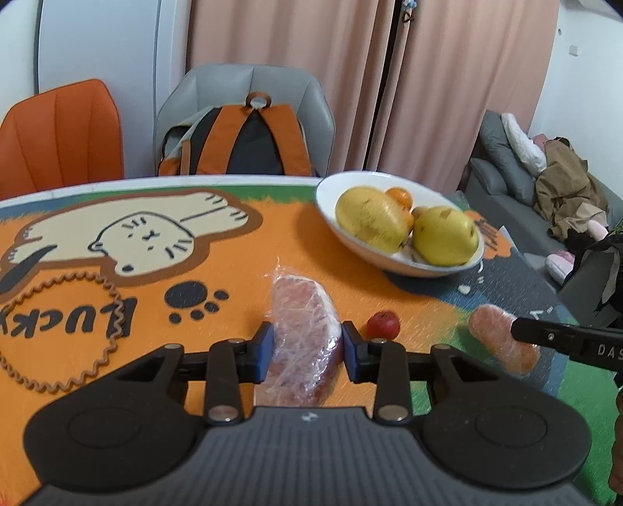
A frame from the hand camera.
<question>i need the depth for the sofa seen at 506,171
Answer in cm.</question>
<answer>155.0 centimeters</answer>
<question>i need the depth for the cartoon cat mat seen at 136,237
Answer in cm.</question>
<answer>26.7 centimeters</answer>
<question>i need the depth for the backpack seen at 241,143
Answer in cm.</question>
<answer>59.4 centimeters</answer>
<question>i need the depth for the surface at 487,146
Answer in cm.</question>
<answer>163.0 centimeters</answer>
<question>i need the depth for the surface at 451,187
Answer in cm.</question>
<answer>185.5 centimeters</answer>
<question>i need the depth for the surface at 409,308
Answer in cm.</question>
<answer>24.8 centimeters</answer>
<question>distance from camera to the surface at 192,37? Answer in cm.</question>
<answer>93.8 centimeters</answer>
